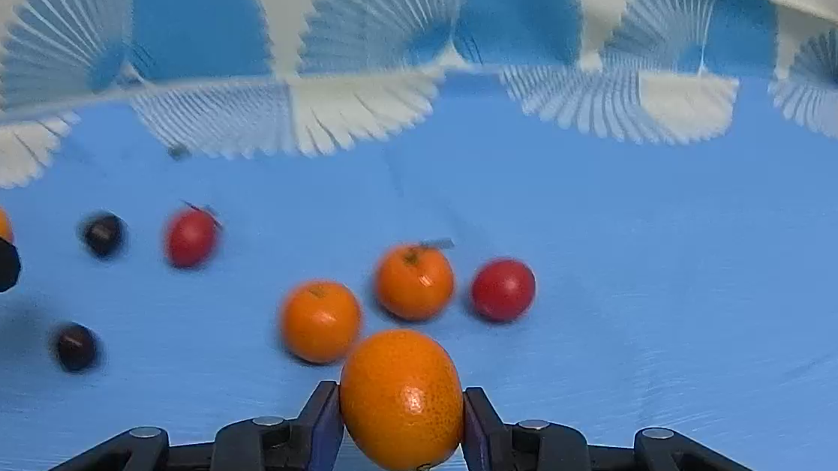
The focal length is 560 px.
* **range to the orange at pixel column 322, row 315:** 9.4 inches
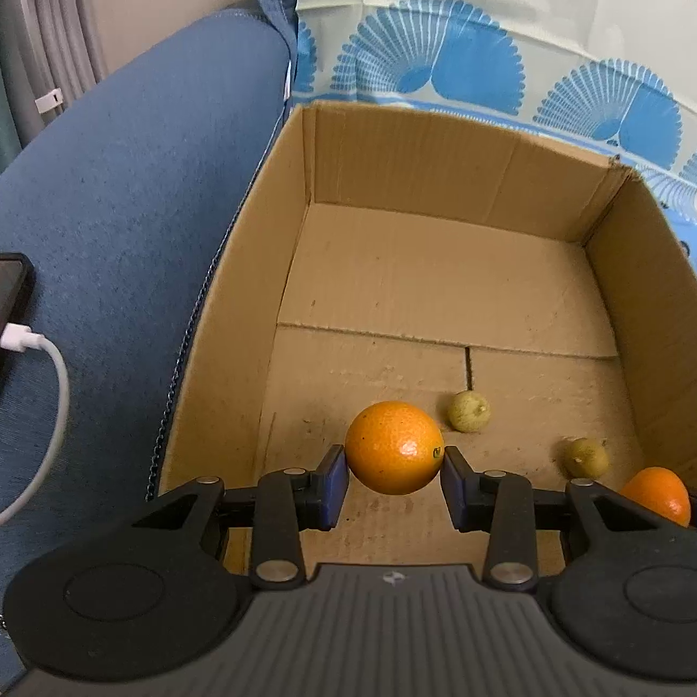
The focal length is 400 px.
* **range to the round orange citrus fruit at pixel column 394, row 444:** 5.2 inches
